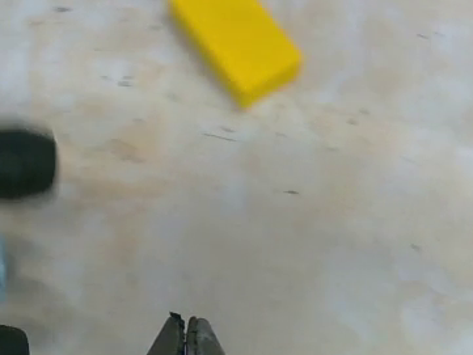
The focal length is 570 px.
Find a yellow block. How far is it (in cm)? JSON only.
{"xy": [249, 50], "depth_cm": 19.1}
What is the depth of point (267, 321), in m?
0.181
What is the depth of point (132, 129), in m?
0.201
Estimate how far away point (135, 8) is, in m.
0.212
